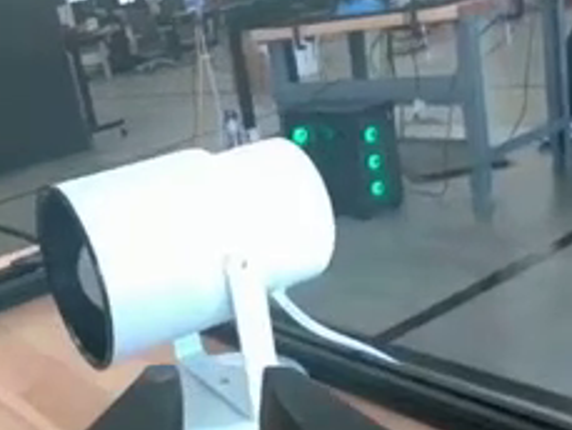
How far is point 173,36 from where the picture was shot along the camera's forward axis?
4.99 m

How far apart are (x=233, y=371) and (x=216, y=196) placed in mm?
136

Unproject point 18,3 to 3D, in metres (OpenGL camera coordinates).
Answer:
(-1.596, 1.260, -4.663)

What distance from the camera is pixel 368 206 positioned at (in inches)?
142.68

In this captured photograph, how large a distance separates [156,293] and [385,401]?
0.544 feet

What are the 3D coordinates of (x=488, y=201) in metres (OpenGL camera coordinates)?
(0.846, 0.052, -3.664)

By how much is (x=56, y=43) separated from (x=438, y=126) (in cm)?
232.6

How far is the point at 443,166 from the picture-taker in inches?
155.43

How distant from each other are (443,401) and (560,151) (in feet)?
12.52

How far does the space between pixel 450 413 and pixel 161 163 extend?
212 mm

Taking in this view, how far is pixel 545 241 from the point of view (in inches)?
123.09

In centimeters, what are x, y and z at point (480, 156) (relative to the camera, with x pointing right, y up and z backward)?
(76.8, 23.2, -346.6)

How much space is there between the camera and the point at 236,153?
0.48m

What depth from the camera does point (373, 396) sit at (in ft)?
1.62

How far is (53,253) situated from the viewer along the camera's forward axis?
0.45 meters

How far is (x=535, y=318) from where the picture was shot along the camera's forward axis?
256.3 centimetres

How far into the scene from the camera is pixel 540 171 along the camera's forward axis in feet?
13.13
